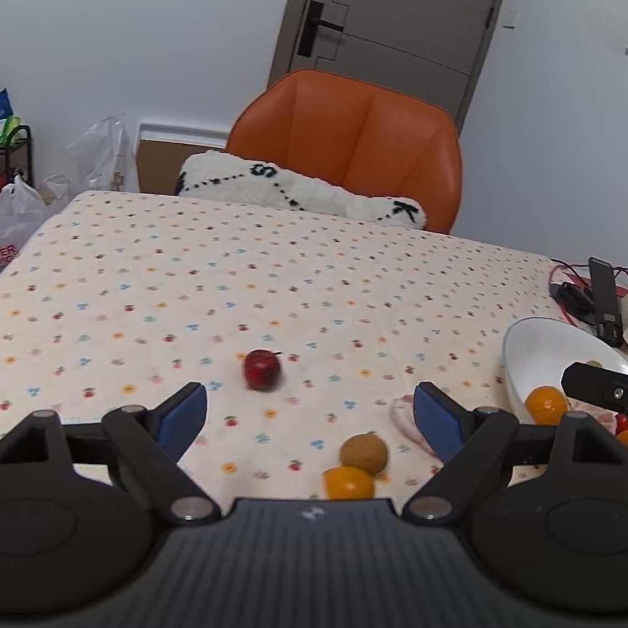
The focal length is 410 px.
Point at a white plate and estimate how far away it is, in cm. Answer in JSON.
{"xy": [539, 347], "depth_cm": 33.3}
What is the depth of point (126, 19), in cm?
120.0
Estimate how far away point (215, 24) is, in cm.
129.4
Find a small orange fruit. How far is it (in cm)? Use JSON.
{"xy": [344, 483], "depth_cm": 19.5}
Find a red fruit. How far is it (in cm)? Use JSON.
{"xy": [260, 365], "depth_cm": 25.1}
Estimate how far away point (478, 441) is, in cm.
8.3
